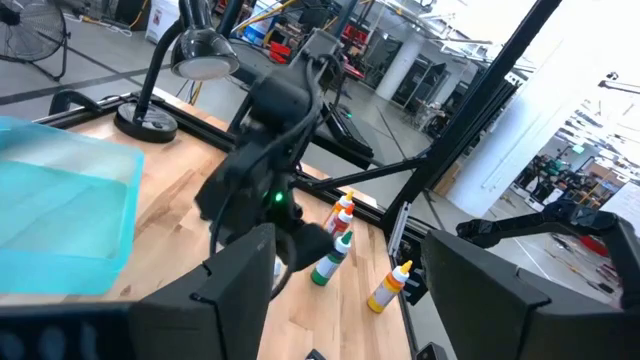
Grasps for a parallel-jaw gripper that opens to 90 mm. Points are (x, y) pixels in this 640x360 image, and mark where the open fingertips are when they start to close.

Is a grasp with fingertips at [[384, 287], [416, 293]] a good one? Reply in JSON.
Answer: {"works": false, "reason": "slips"}

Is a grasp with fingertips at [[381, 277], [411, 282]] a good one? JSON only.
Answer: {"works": true}

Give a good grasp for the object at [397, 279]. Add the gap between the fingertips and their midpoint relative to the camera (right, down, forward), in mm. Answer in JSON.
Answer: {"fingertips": [[379, 268], [411, 287]], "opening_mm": 62, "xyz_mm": [125, 163, 555]}

